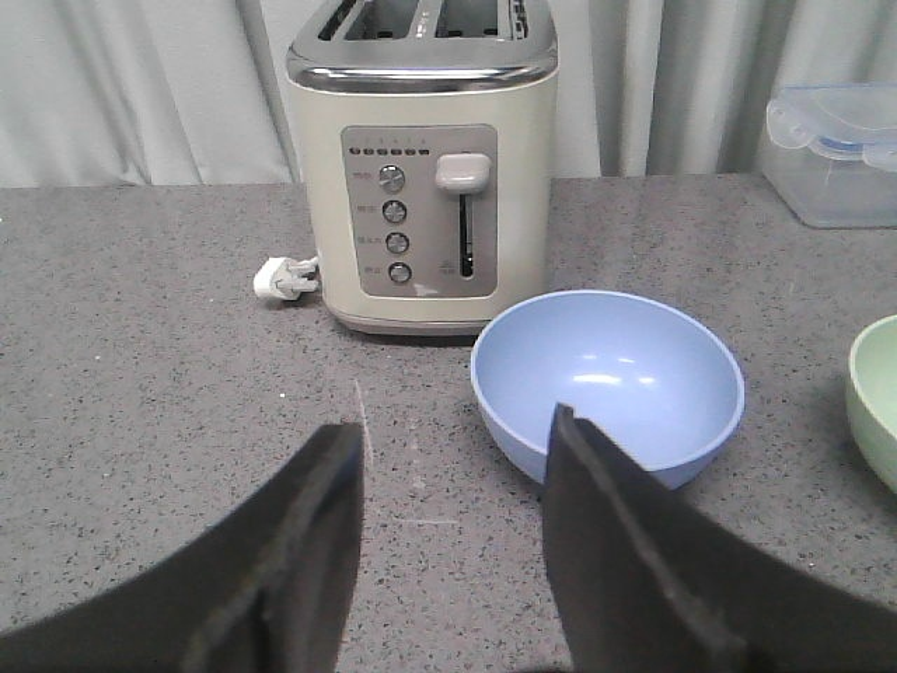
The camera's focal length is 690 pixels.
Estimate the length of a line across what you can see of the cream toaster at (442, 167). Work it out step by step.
Physical size ≈ 13.8 cm
Opposite edges: (303, 167), (551, 167)
Size in the image = 551 − 303 = 248 px
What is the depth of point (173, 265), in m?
0.537
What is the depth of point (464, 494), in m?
0.351
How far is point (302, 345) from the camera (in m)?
0.451
